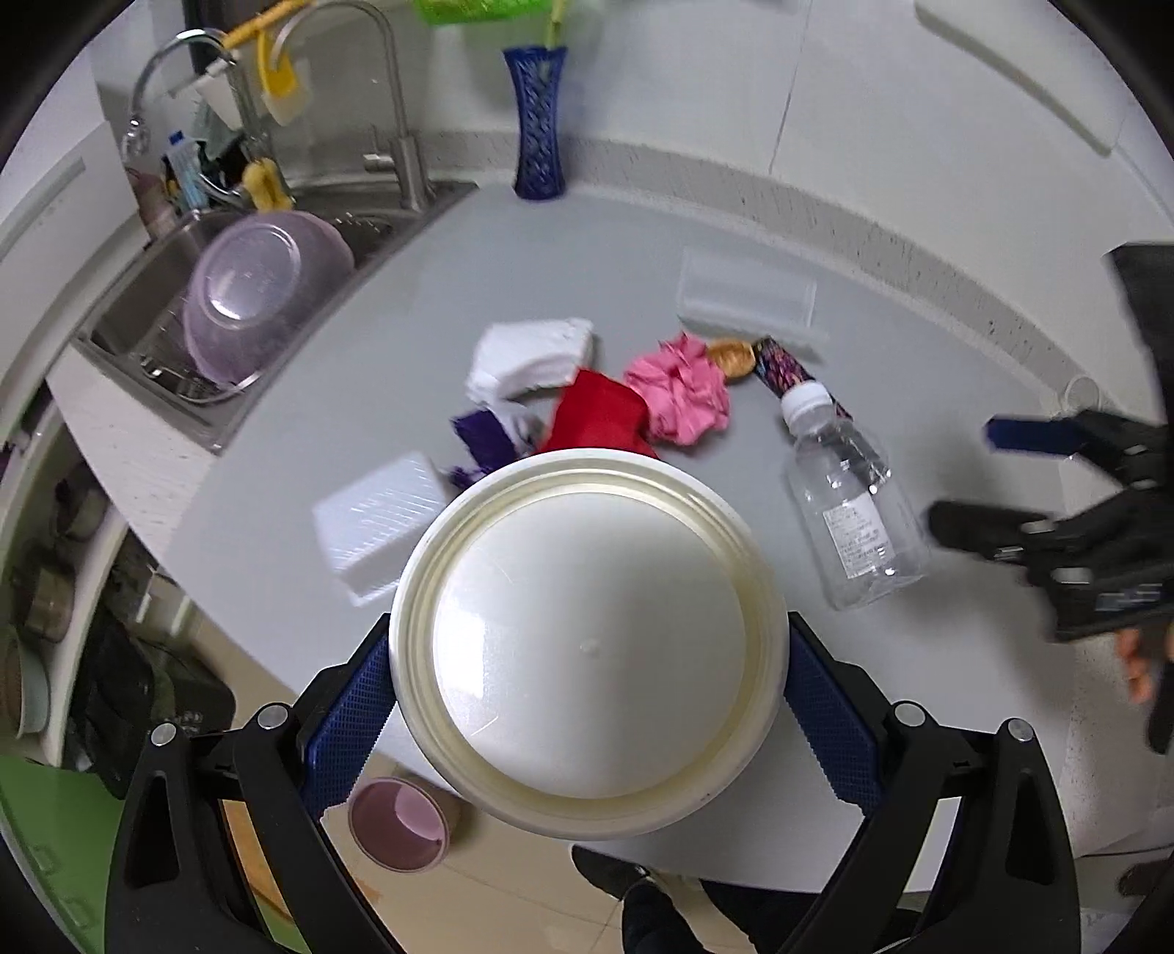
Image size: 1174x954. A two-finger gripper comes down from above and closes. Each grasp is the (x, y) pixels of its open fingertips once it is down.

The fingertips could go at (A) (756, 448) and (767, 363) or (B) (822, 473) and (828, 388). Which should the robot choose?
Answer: B

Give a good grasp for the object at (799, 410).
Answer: [[759, 434], [857, 415]]

